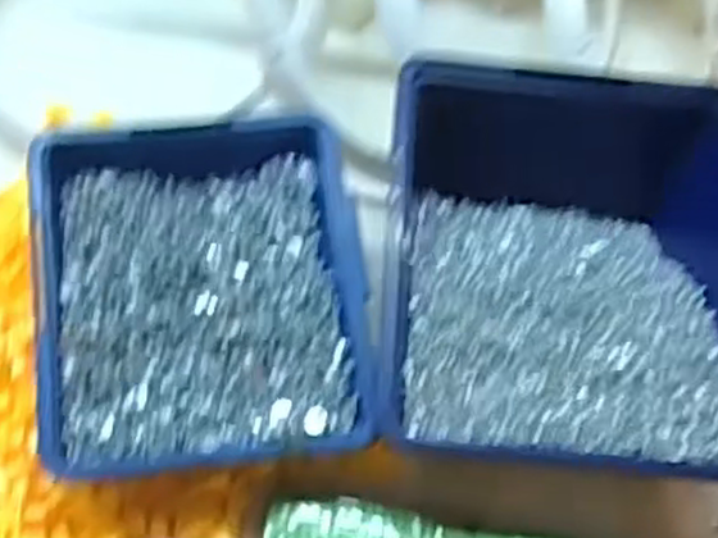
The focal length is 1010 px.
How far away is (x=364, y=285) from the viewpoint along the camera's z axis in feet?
1.260

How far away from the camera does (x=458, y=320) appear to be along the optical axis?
15.30 inches

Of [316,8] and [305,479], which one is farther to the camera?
[316,8]

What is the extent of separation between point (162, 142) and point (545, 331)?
16.9 cm

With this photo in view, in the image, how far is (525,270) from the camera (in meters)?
0.409

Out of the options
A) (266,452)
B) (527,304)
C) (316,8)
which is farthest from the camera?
(316,8)

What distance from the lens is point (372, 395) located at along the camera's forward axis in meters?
0.367

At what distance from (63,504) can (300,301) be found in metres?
0.116

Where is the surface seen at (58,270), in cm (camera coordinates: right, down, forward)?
(-11.3, 0.1, 37.9)

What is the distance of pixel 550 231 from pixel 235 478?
0.171m

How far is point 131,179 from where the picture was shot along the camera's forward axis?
1.342ft

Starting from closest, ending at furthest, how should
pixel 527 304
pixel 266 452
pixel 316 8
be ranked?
pixel 266 452, pixel 527 304, pixel 316 8

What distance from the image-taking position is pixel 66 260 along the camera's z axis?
0.383 m

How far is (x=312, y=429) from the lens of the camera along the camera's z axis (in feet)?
1.200

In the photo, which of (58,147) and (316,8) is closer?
(58,147)

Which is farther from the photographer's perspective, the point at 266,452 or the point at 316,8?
the point at 316,8

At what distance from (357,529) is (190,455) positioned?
6.7cm

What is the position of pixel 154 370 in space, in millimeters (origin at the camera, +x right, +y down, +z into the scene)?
(-76, 38, 374)

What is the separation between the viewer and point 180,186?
16.29 inches

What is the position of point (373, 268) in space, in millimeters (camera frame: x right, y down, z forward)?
(6, 0, 386)

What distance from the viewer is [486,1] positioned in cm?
54.2

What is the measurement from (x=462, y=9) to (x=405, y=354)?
0.791 feet

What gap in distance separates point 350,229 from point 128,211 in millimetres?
89
